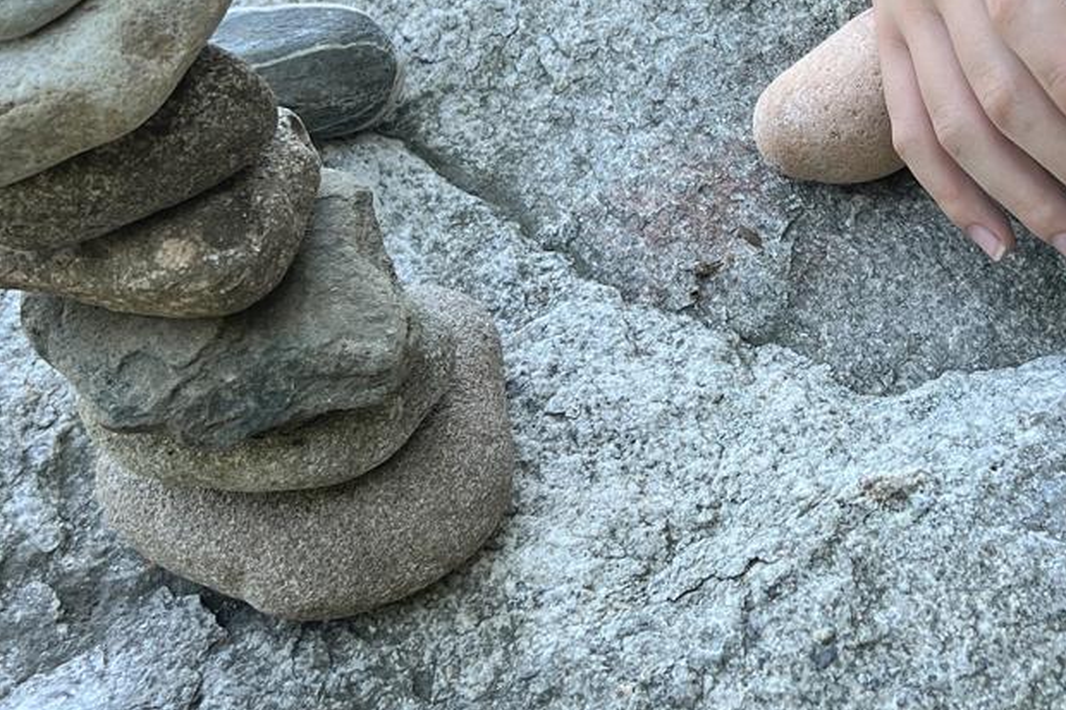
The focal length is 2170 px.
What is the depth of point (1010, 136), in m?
0.690
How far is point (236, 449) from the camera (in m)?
0.649
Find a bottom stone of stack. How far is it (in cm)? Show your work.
Position in the image: (341, 518)
Edge pixels: (159, 566), (509, 451)
Apparent size = sqrt((509 - 159)^2 + (566 - 451)^2) = 368 px
True size: about 11.4 cm
Depth = focal length * true size / apparent size = 2170 * 11.4 / 368 = 67.2 cm
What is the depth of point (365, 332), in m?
0.640
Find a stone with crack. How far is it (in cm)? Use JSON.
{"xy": [176, 243], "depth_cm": 61.1}
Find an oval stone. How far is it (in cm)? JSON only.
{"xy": [54, 67], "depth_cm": 56.6}
